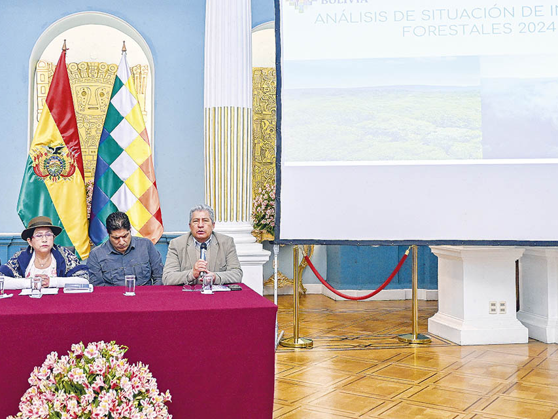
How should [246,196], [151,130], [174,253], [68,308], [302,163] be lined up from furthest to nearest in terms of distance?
[151,130]
[246,196]
[302,163]
[174,253]
[68,308]

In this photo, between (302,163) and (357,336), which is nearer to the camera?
(302,163)

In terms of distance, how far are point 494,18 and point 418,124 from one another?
0.85 m

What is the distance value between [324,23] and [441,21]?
77 centimetres

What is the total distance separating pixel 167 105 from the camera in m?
6.26

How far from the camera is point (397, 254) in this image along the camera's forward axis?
7732 millimetres

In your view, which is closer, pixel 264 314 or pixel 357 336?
pixel 264 314

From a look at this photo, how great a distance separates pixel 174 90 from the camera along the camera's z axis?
20.5 feet

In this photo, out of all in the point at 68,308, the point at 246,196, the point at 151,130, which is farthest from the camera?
the point at 151,130

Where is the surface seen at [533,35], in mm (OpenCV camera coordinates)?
(1651, -1127, 4101)

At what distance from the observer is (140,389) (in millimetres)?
2142

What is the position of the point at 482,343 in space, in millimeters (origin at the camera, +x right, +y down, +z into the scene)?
(1545, 1016, 4795)

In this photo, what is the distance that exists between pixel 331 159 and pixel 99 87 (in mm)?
3858

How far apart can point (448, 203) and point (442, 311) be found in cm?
141

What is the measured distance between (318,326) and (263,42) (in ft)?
12.9

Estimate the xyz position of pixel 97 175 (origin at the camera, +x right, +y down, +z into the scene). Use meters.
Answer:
(-1.41, -0.26, 4.90)

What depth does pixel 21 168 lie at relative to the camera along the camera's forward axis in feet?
19.7

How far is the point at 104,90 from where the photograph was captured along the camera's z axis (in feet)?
23.2

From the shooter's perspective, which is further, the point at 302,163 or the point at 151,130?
the point at 151,130

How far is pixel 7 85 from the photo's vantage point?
19.5 ft

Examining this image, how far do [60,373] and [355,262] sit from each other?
5.77 metres

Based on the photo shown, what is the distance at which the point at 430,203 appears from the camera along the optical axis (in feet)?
13.7

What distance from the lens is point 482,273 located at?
4.83 metres
